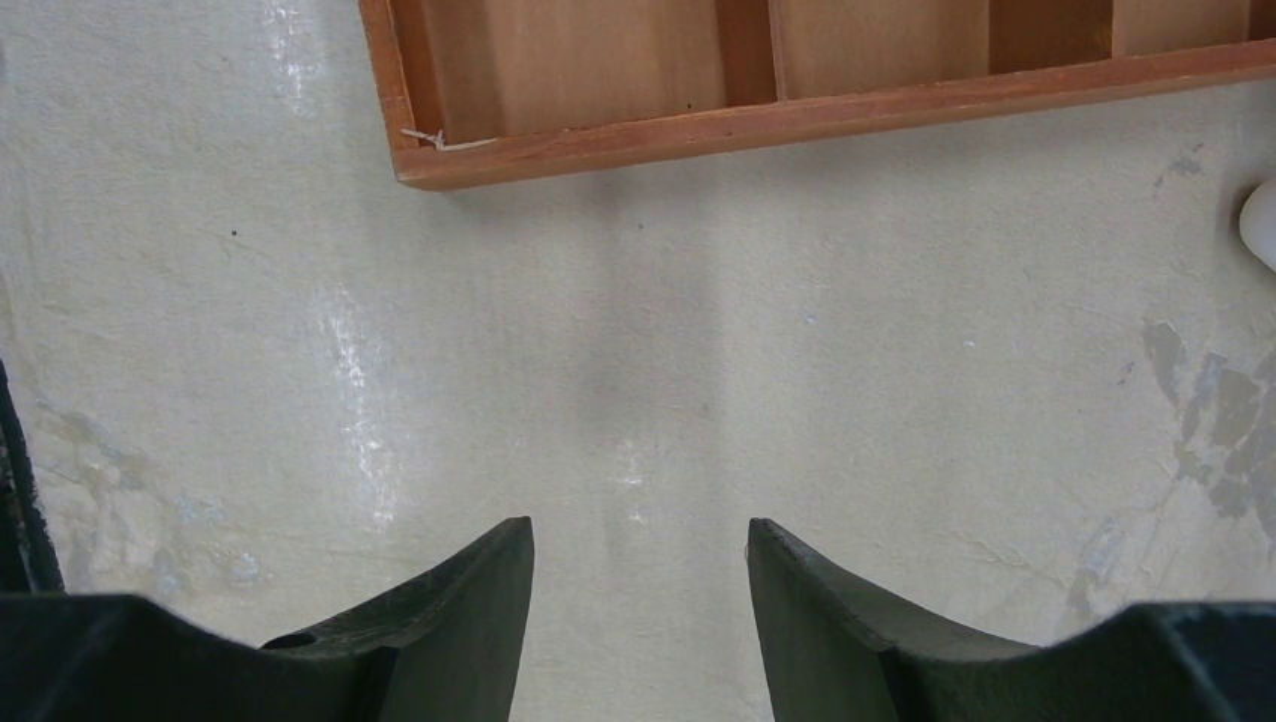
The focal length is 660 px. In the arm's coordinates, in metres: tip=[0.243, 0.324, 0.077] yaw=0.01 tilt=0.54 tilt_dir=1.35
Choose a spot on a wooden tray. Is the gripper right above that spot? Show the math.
Wooden tray: at (533, 89)
Where the gripper would land: (611, 436)
Gap right in the picture ~ -0.021 m
Gap up in the picture ~ 0.104 m
Picture right, in the arm's axes = (cos(yaw), sin(yaw)) = (cos(0.01), sin(0.01)) = (1.000, 0.010)
Picture up, in the arm's axes = (-sin(yaw), cos(yaw)) = (-0.010, 1.000)
Move = gap right * picture right + gap up * picture up = -0.021 * (1.000, 0.010) + 0.104 * (-0.010, 1.000) = (-0.022, 0.104) m
Goal = tip + move = (0.243, 0.324) + (-0.022, 0.104) = (0.221, 0.428) m
Length of the move = sqrt((-0.022)**2 + 0.104**2) = 0.106 m
Lined up (within 0.02 m)? 0.106 >= 0.02, so no
